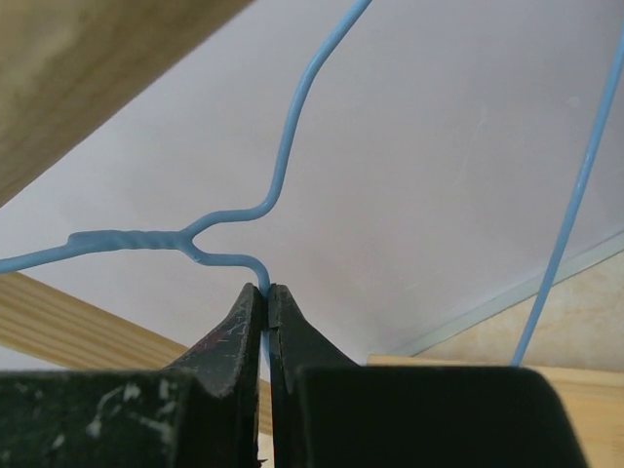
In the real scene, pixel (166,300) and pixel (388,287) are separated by 299 mm, point to point.
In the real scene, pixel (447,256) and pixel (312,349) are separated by 497 mm, point to point.
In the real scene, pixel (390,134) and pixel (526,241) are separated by 251 mm, point to point.
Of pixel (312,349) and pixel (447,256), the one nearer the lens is pixel (312,349).
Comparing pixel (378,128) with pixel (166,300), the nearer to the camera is pixel (378,128).
